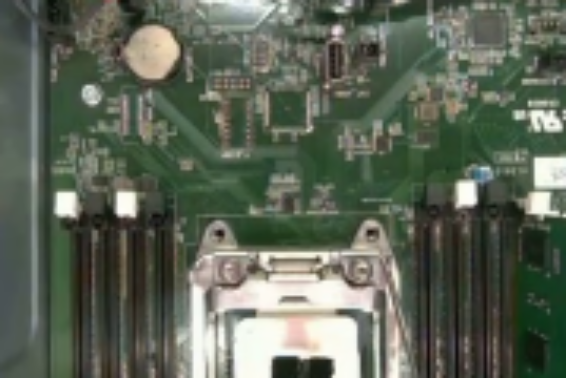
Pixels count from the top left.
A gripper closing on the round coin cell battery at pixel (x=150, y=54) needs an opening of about 2.3 cm.
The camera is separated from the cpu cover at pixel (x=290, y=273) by 19.9 cm.
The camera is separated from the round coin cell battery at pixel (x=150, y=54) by 20.1 cm.
